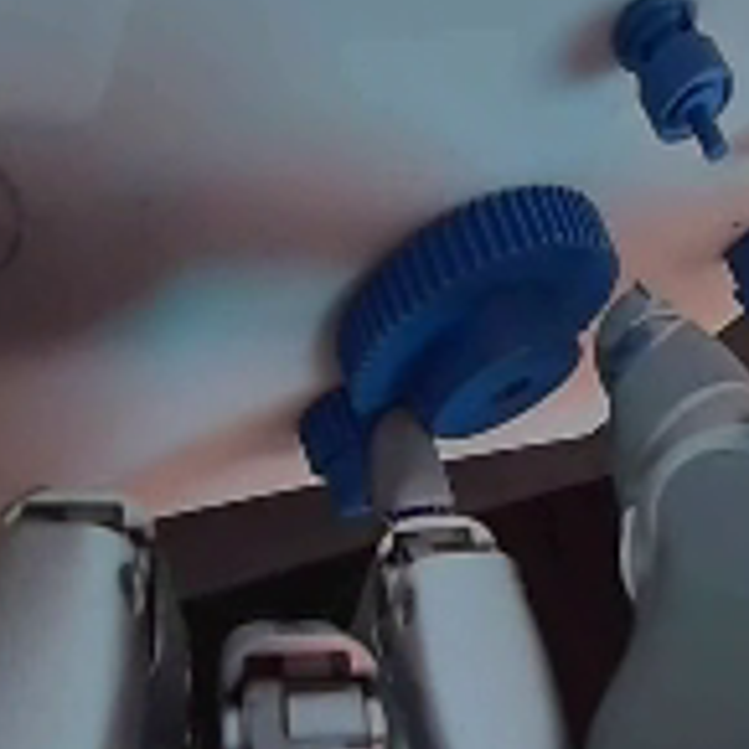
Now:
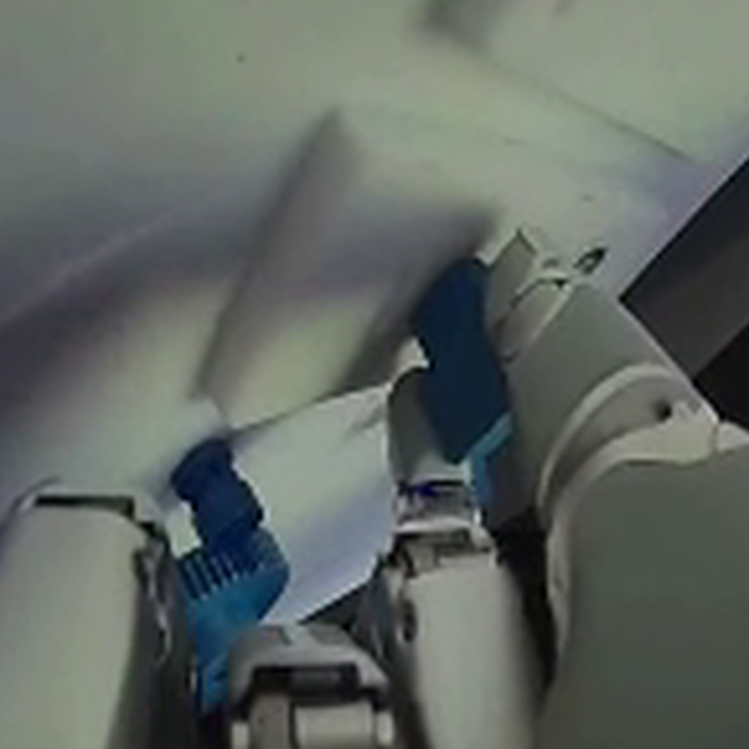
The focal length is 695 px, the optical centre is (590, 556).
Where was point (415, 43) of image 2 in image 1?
out of view
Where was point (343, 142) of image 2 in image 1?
out of view
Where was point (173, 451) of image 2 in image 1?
out of view
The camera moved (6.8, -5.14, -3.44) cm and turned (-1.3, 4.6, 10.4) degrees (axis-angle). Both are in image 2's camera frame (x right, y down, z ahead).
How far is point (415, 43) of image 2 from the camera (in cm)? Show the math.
In image 1: out of view, so can't triangulate
Depth ≈ 7.9 cm
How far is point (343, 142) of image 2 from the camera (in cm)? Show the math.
In image 1: out of view, so can't triangulate
Depth ≈ 8.2 cm
